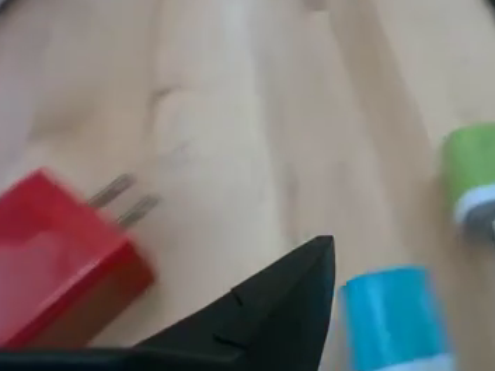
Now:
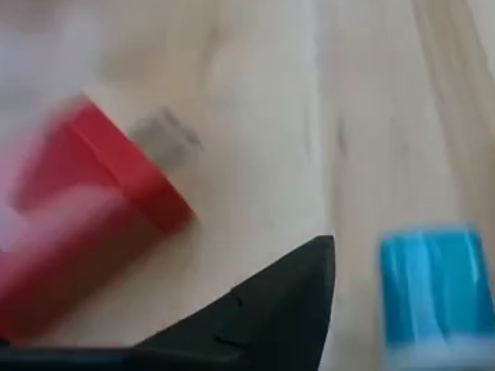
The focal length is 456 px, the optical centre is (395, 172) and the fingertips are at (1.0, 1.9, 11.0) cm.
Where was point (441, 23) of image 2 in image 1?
[371, 76]
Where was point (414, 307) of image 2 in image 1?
[380, 336]
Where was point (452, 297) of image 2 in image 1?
[410, 326]
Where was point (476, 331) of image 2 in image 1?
[434, 353]
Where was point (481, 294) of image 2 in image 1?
[435, 321]
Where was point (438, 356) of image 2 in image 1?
out of view
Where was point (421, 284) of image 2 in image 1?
[382, 317]
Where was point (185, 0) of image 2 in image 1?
[119, 57]
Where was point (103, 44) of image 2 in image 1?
[34, 104]
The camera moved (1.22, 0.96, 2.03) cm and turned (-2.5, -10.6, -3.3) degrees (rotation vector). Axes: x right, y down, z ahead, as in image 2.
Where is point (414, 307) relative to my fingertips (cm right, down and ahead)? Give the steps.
In image 1: (380, 336)
Lens distortion: small
With the camera's turn undone = (380, 336) rotated by (2.5, 10.6, 3.3) degrees = (456, 317)
Disparity in x = 456 - 414 = 42 px
Pixels from centre = 456 - 395 = 61 px
Depth = (focal length * move right - pixels from centre * move ahead) / disparity = (456 * 1.22 - 61 * 2.03) / 42 = (556.32 - 123.83) / 42 = 432.49 / 42 = 10.3 cm
Right of the camera = (x - centre x) * depth / focal length = (414 - 395) * 10.3 / 456 = 0.4 cm
Down from the camera = (y - centre y) * depth / focal length = (307 - 172) * 10.3 / 456 = 3.0 cm
From the fingertips = (right, down, depth) - fingertips = (0.4, 3.0, 10.3) - (1.0, 1.9, 11.0) = (-0.6, 1.1, -0.7) cm
Between the fingers? yes
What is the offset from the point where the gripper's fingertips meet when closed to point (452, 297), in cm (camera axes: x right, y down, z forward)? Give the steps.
In image 1: (410, 326)
Lens distortion: small
With the camera's turn undone = (410, 326) rotated by (2.5, 10.6, 3.3) degrees = (487, 310)
Disparity in x = 487 - 452 = 35 px
Pixels from centre = 487 - 395 = 92 px
Depth = (focal length * move right - pixels from centre * move ahead) / disparity = (456 * 1.22 - 92 * 2.03) / 35 = (556.32 - 186.76) / 35 = 369.56 / 35 = 10.6 cm
Right of the camera = (x - centre x) * depth / focal length = (452 - 395) * 10.6 / 456 = 1.3 cm
Down from the camera = (y - centre y) * depth / focal length = (297 - 172) * 10.6 / 456 = 2.9 cm
From the fingertips = (right, down, depth) - fingertips = (1.3, 2.9, 10.6) - (1.0, 1.9, 11.0) = (0.3, 1.0, -0.4) cm
Between the fingers? yes
